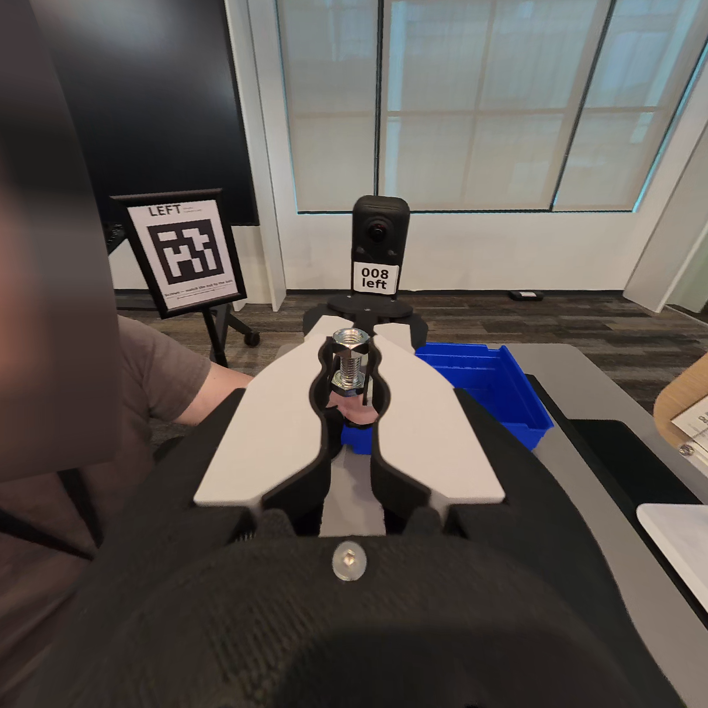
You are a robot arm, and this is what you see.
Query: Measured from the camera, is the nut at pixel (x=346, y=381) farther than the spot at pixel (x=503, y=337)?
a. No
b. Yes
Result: a. No
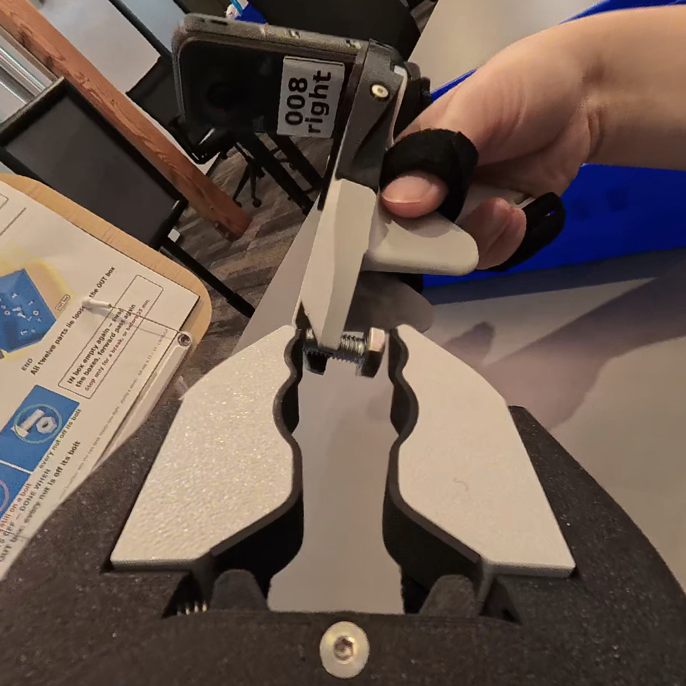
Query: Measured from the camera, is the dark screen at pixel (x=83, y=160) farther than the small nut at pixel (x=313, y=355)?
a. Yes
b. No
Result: a. Yes
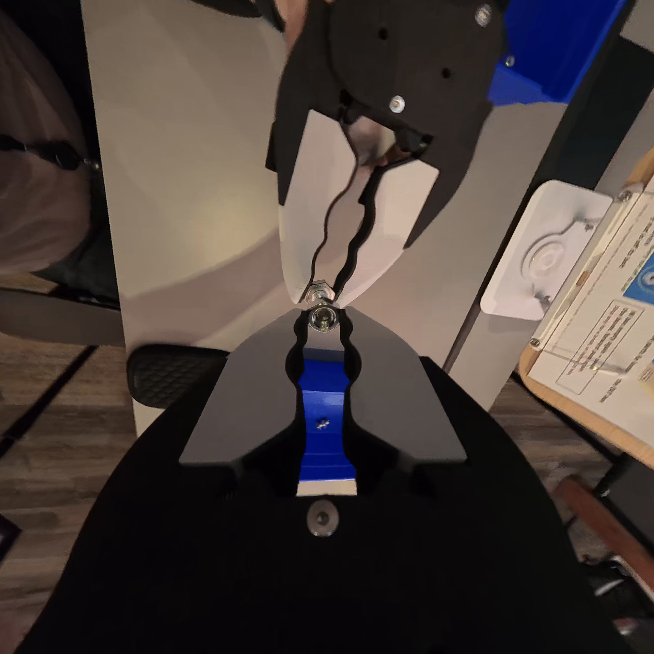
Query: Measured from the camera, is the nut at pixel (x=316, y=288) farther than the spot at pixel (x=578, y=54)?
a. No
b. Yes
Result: a. No
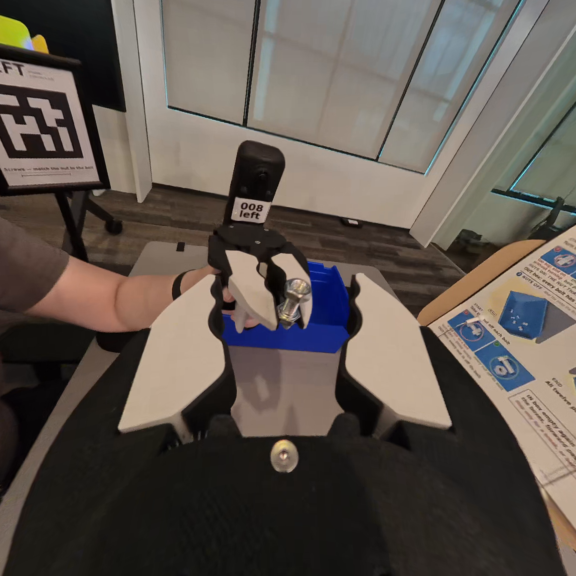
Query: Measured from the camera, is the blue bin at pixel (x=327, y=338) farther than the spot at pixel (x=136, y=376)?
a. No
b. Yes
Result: b. Yes
